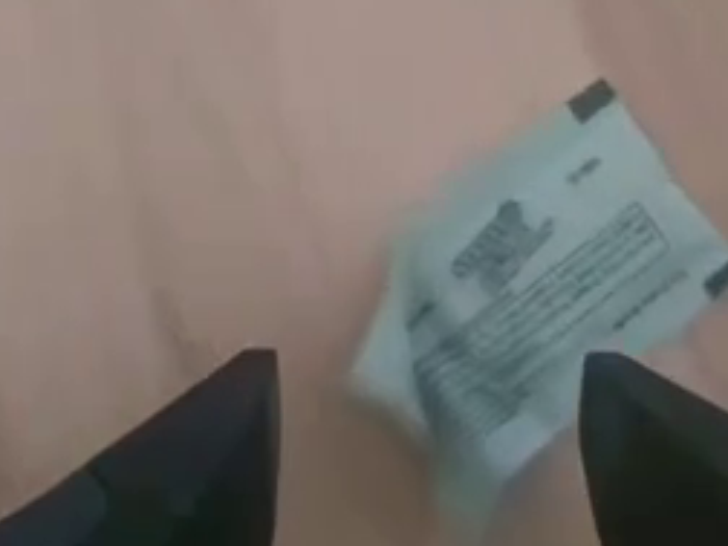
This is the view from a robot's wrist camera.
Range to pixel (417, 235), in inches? It's about 5 inches away.
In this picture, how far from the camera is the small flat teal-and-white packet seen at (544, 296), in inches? Depth: 5 inches.
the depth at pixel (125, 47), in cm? 13 centimeters from the camera.
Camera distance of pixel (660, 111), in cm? I'd estimate 13 centimeters.
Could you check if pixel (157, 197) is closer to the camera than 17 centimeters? yes
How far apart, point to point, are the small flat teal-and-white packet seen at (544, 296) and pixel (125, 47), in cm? I get 7 centimeters.
